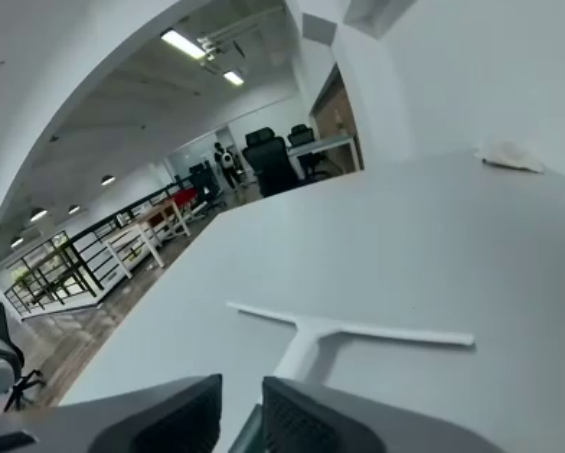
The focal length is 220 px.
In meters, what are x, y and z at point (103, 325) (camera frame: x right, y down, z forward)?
(-1.959, 1.026, 1.725)

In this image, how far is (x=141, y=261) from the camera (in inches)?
130.00

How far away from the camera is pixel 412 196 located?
44.4cm

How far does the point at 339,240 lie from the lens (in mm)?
368

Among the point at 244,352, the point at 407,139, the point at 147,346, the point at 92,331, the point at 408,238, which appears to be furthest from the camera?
the point at 92,331

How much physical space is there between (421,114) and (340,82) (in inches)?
66.11

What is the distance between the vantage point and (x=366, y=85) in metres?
1.195

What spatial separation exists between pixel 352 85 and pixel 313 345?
1.623 meters

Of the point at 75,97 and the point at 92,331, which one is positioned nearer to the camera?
the point at 75,97

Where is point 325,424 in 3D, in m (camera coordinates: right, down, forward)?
(0.020, 0.075, 0.064)

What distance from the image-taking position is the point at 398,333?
6.41 inches

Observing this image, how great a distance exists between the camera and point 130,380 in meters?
0.187

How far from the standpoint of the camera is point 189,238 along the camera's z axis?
3559 mm

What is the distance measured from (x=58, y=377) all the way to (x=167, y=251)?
241.2 centimetres

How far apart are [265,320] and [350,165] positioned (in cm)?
333.7

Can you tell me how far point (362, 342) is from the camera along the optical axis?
0.582 feet

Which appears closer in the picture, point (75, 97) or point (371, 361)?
point (371, 361)

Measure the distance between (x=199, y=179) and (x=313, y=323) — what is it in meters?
4.903

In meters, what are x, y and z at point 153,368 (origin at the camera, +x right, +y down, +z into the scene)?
(-0.156, 0.172, 0.200)

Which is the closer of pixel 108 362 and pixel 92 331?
pixel 108 362

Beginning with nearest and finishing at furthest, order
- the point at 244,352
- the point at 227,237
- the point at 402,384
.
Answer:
the point at 402,384, the point at 244,352, the point at 227,237

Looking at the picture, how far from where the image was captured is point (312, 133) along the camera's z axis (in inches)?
171.67

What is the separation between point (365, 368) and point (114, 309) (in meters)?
2.862
